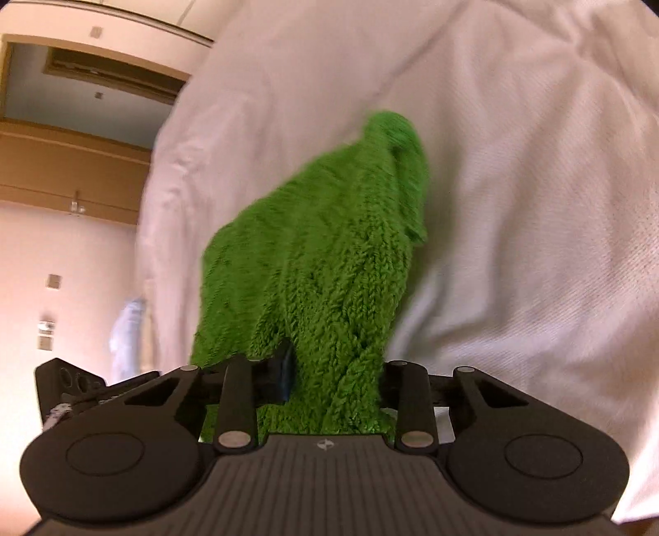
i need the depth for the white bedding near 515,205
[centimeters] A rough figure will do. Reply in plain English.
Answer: The white bedding near 515,205 is at a depth of 13 centimeters.
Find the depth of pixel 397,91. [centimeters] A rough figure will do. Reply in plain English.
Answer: In camera coordinates, pixel 397,91 has a depth of 22 centimeters.
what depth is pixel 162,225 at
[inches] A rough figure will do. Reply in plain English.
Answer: From where the picture was taken, pixel 162,225 is about 26 inches away.
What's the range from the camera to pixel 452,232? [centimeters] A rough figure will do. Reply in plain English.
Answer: From the lens, pixel 452,232 is about 15 centimeters away.
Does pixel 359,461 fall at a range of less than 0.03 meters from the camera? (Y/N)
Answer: N
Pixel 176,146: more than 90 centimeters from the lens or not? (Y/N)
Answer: N
